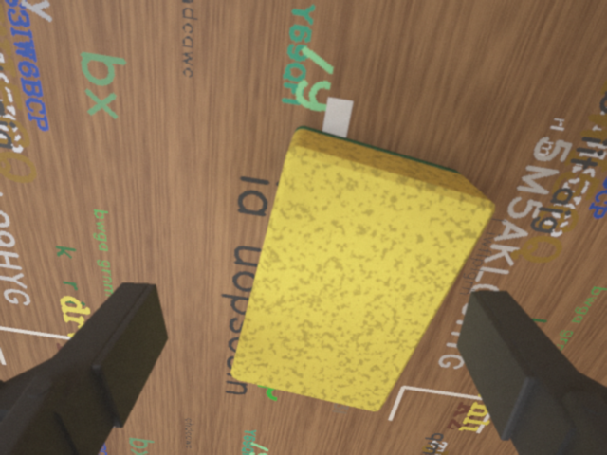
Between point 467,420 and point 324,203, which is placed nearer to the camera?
point 324,203

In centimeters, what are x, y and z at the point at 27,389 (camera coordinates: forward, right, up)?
(7.3, -5.7, -3.4)

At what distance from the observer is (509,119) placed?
5.17 inches

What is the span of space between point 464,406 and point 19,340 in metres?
0.255

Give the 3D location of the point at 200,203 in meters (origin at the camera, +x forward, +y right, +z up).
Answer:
(0.153, -0.045, 0.011)

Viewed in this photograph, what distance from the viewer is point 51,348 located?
198mm

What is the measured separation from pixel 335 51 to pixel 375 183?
0.053 m

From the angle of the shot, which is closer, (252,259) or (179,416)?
(252,259)

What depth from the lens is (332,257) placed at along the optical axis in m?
0.120

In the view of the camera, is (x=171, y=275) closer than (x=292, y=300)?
No

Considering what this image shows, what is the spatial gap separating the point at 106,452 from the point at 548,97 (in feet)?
1.058

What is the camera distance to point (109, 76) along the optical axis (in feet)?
0.432

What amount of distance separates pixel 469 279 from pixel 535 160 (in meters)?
0.058

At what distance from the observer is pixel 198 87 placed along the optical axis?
132 mm

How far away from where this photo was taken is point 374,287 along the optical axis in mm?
125

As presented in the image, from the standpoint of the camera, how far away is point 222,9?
0.394 ft

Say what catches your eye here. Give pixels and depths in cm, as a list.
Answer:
- sponge (354, 267): 12.1 cm

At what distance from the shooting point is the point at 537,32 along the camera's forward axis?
119mm
